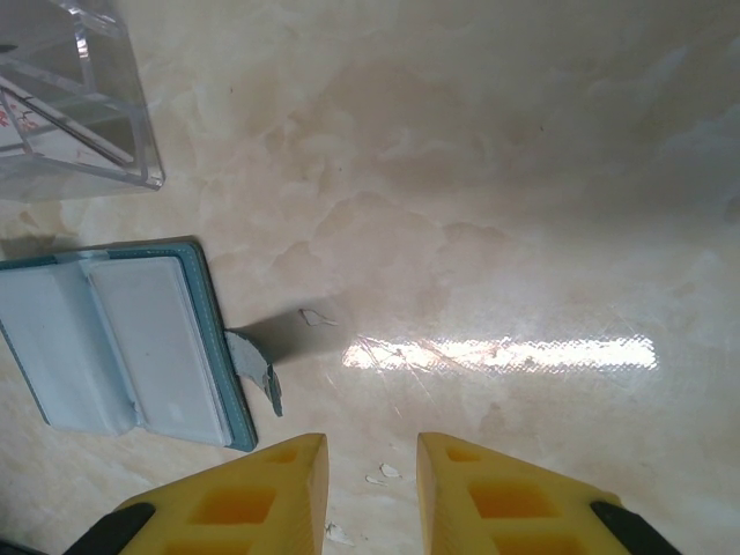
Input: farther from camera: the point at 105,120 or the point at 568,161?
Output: Comparing how far the point at 105,120 and the point at 568,161 are from the camera, the farther is the point at 105,120.
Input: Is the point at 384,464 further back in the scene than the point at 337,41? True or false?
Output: True.
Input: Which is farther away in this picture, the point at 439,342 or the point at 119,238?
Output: Given the point at 439,342 and the point at 119,238, the farther one from the lens is the point at 119,238.
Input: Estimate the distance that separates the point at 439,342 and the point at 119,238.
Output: In the real scene, the point at 439,342 and the point at 119,238 are separated by 15.7 centimeters, point to point.
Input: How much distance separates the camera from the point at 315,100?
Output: The camera sees the point at 315,100 at a depth of 14.6 centimeters.
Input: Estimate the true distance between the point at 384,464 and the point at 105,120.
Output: A string stretched from the point at 384,464 to the point at 105,120 would measure 18.4 centimeters.
